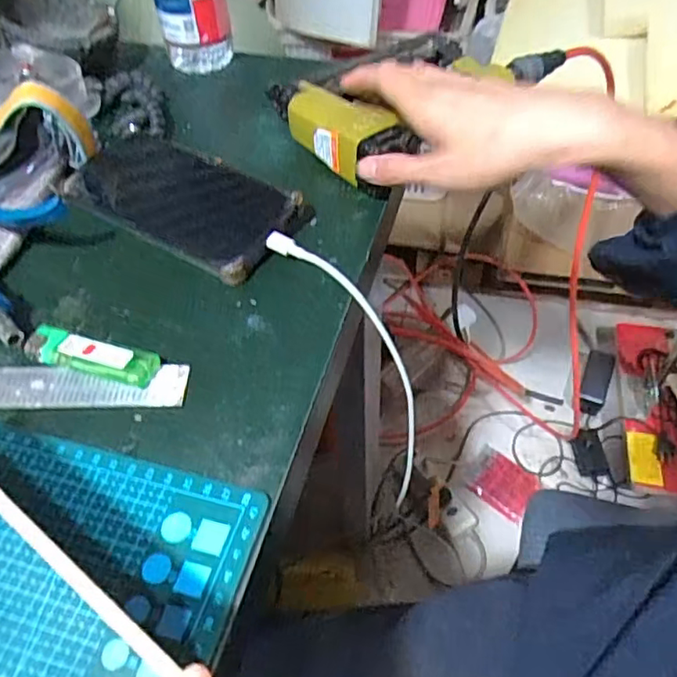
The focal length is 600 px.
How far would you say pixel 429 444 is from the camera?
3.812ft

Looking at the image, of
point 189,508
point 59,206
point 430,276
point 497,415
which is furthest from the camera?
point 430,276

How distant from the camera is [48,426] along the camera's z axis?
30.6 centimetres

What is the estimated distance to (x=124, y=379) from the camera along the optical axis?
0.32m

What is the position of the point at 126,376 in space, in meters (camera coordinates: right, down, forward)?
(-0.114, 0.021, 0.320)

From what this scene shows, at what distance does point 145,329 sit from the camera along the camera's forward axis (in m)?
0.35

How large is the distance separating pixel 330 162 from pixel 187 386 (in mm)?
210

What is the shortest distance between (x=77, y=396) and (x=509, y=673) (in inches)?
12.01

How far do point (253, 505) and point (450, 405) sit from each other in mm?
987

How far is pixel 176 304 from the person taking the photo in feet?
1.19

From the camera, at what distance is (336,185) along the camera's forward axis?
439mm

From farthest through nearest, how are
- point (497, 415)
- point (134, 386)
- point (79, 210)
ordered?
point (497, 415) → point (79, 210) → point (134, 386)

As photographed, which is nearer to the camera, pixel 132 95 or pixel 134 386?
pixel 134 386

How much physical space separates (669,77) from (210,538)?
122.6 centimetres

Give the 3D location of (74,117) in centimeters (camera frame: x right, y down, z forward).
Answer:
(-18.7, -15.7, 42.5)

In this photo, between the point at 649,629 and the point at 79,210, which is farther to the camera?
the point at 79,210

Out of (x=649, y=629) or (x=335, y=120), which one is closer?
(x=649, y=629)

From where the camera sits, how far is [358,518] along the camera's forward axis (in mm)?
975

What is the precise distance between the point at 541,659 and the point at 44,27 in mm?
675

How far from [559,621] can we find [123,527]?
288 millimetres

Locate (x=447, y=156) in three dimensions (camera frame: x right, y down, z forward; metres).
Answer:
(0.064, -0.107, 0.353)

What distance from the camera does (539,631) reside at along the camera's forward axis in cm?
38.5

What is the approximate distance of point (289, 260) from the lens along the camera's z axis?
1.233 feet
